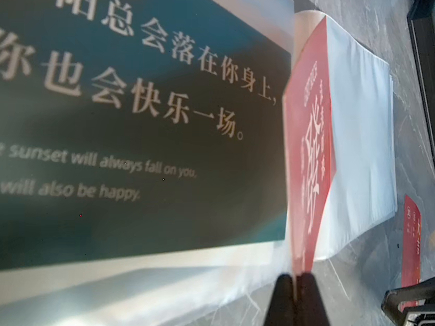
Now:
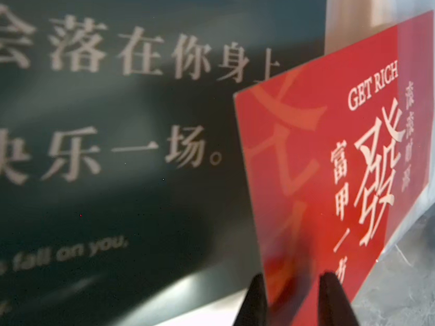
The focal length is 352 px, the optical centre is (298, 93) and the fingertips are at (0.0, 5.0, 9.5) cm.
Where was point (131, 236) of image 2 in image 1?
[198, 172]
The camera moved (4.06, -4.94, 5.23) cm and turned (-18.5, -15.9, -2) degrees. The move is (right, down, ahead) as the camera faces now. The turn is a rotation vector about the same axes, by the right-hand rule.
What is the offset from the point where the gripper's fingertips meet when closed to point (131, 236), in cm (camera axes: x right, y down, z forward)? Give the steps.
In image 1: (198, 172)
Lens distortion: small
Corrected for the turn = (198, 172) rotated by (18.5, 15.9, 2) degrees = (299, 54)
Parallax in y = 54 - 236 = -182 px
Pixels from centre = 54 - 93 = -39 px
Depth = (focal length * move down - pixels from centre * move ahead) / parallax = (352 * (-4.94) - (-39) * 5.23) / (-182) = (-1738.88 - (-203.97)) / (-182) = -1534.91 / (-182) = 8.4 cm
Right of the camera ≈ -4.0 cm
Down from the camera ≈ 3.2 cm
From the fingertips = (right, down, depth) - fingertips = (-4.0, 3.2, 8.4) - (0.0, 5.0, 9.5) = (-4.0, -1.8, -1.1) cm
Between the fingers? no
